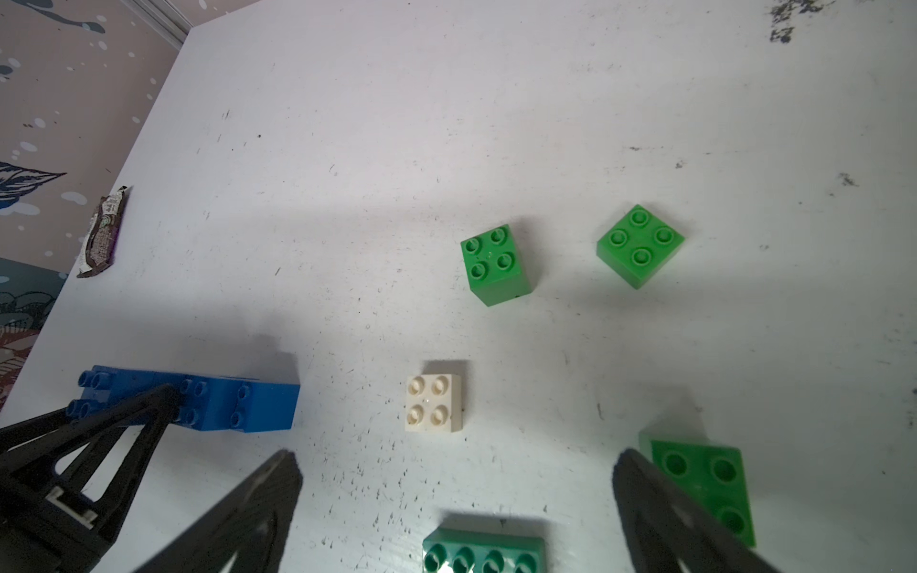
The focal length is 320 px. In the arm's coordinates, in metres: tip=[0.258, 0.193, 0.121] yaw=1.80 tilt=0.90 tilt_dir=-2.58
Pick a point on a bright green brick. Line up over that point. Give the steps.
Bright green brick: at (705, 487)
Going straight down, the gripper lands at: (529, 443)
Gap right in the picture: about 0.076 m
Gap up in the picture: about -0.009 m
Picture right, in the arm's axes = (cos(yaw), sin(yaw)) = (cos(1.80), sin(1.80)) = (-0.227, 0.974)
Picture up, in the arm's axes = (-sin(yaw), cos(yaw)) = (-0.974, -0.227)
Move = gap right * picture right + gap up * picture up = 0.076 * (-0.227, 0.974) + (-0.009) * (-0.974, -0.227) = (-0.008, 0.076) m
Goal = tip + move = (0.258, 0.193) + (-0.008, 0.076) = (0.250, 0.269) m
Length of the move = sqrt((-0.008)^2 + 0.076^2) = 0.076 m
Lined up before moving (within 0.02 m)? 0.076 >= 0.02, so no
